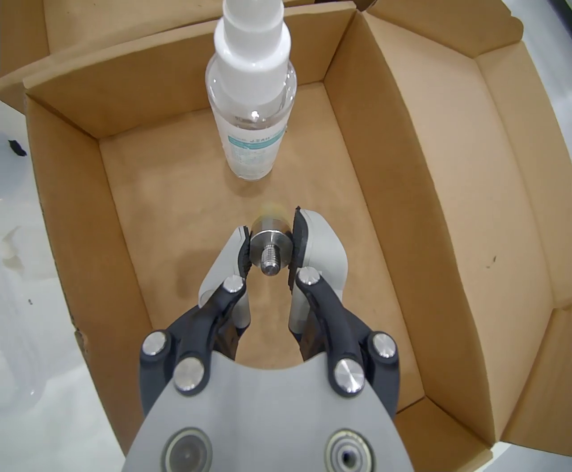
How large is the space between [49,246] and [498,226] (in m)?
0.309

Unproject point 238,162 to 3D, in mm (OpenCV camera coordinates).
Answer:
(-28, -44, 144)

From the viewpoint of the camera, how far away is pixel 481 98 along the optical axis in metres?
0.201

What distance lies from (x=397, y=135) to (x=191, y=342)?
0.533ft

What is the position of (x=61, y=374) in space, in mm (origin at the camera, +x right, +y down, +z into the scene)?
(-177, 121, 156)

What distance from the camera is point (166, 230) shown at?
0.171 meters

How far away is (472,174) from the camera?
0.152m

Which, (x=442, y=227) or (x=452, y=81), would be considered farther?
(x=452, y=81)

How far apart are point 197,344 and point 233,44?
0.094 metres

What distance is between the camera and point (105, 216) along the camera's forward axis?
0.152 metres

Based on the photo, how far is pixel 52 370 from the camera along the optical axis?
15.5cm

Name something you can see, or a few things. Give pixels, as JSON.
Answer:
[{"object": "clear spray bottle", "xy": [250, 96]}]

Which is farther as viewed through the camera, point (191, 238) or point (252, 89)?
point (191, 238)

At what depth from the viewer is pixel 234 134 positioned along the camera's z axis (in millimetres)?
105

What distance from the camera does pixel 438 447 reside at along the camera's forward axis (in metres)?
0.142

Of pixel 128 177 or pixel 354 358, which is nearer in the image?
pixel 354 358

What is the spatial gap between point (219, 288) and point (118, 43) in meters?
0.149

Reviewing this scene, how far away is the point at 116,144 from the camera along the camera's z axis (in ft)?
0.558
